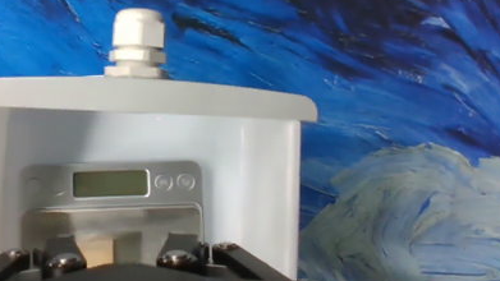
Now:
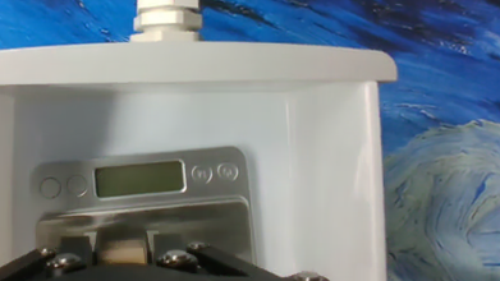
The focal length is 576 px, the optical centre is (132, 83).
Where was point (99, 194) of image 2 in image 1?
[75, 195]
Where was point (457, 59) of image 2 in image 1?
[413, 87]
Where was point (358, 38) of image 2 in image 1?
[324, 64]
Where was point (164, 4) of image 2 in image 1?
[134, 43]
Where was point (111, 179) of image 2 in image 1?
[87, 182]
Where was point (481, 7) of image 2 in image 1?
[439, 41]
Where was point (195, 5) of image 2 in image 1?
[160, 44]
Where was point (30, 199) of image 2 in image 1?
[16, 196]
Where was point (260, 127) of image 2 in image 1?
[217, 145]
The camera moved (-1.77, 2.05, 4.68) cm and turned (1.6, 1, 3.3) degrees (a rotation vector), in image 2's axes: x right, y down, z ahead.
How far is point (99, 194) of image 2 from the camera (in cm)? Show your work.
Same point in image 1: (75, 195)
Lens distortion: small
Corrected for the turn = (75, 195) rotated by (-1.6, -1, -3.3) degrees = (72, 215)
Shift in x = 72 - 99 = -27 px
Pixels from centre = 72 - 132 = -60 px
Depth = (focal length * move right - pixels from centre * move ahead) / shift = (576 * (-1.77) - (-60) * 4.68) / (-27) = (-1019.52 - (-280.8)) / (-27) = -738.72 / (-27) = 27.4 cm
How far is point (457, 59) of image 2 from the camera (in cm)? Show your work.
Same point in image 1: (413, 87)
Lens distortion: small
Corrected for the turn = (413, 87) rotated by (-1.6, -1, -3.3) degrees = (401, 87)
Shift in x = 401 - 457 = -56 px
Pixels from centre = 401 - 132 = 269 px
Depth = (focal length * move right - pixels from centre * move ahead) / shift = (576 * (-1.77) - 269 * 4.68) / (-56) = (-1019.52 - 1258.92) / (-56) = -2278.44 / (-56) = 40.7 cm
